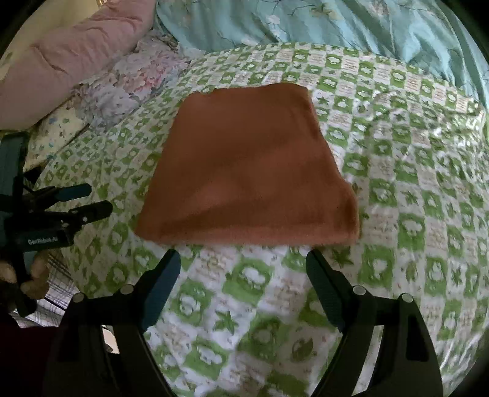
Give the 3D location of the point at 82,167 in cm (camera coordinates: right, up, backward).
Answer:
(-43.8, 9.1, -36.9)

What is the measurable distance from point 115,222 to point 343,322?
0.989 feet

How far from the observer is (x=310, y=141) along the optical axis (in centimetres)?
20.4

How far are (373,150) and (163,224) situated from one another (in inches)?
12.23

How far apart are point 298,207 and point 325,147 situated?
8.5 centimetres

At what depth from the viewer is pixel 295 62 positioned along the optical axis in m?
0.34

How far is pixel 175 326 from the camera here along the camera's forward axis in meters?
0.15

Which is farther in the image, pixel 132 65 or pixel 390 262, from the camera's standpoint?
pixel 132 65

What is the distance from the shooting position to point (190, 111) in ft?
0.94

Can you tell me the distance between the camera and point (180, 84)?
461 millimetres

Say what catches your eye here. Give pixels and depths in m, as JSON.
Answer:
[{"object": "green-checked bedspread", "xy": [397, 189], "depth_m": 0.177}, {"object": "folded rust cloth", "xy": [247, 180], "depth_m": 0.197}]

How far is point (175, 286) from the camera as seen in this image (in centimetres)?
18.0

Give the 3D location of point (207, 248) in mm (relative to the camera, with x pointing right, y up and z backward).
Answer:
(-39, -52, -200)

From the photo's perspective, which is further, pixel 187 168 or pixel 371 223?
pixel 187 168

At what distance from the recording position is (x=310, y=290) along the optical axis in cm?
15.7

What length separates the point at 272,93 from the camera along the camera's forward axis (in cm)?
27.3

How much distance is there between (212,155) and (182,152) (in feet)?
0.15

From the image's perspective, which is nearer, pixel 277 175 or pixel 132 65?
pixel 277 175
